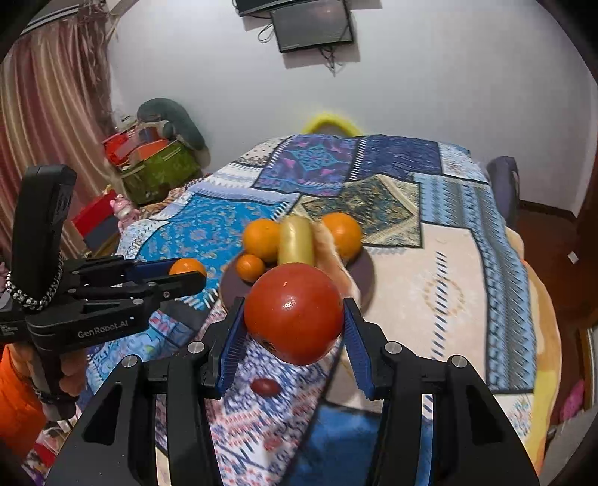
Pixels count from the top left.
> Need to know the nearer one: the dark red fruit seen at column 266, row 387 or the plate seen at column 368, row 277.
dark red fruit
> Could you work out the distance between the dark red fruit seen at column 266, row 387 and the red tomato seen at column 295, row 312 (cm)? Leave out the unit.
14.8
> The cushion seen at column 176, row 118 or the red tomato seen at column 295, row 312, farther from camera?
cushion
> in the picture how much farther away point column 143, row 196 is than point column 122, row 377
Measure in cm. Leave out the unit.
132.1
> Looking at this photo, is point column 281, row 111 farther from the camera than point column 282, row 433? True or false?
true
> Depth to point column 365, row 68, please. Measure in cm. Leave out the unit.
88.3
